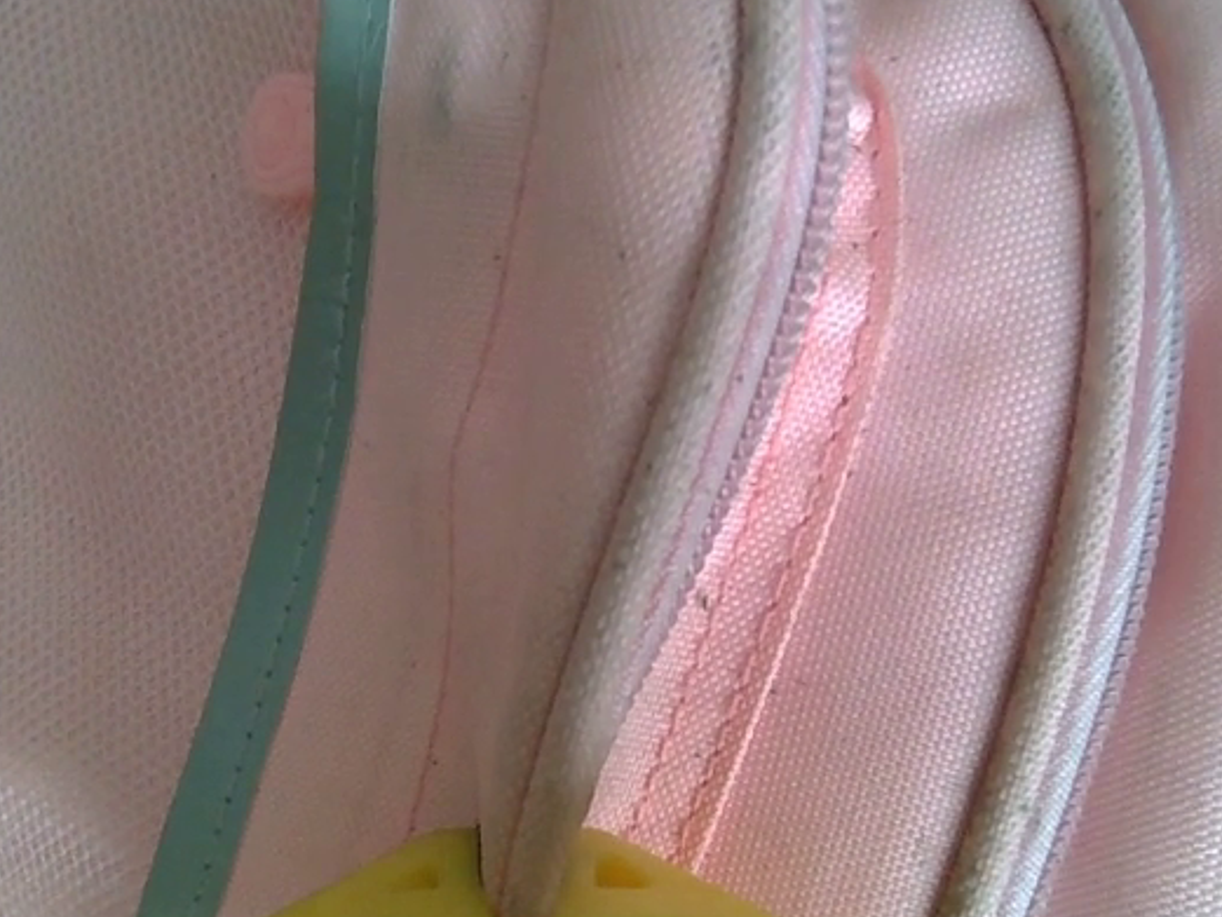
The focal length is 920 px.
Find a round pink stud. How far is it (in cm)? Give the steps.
Pixel: (280, 116)
Edge pixels: (277, 76), (277, 198)
Span in pixels = 198 - 76 = 122 px
True span ≈ 1.3 cm
Depth = focal length × true span / span in pixels = 920 × 1.3 / 122 = 9.8 cm
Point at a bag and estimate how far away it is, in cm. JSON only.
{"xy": [702, 451], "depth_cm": 7.0}
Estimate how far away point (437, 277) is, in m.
0.093
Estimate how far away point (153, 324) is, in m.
0.102
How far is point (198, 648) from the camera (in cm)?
10.7
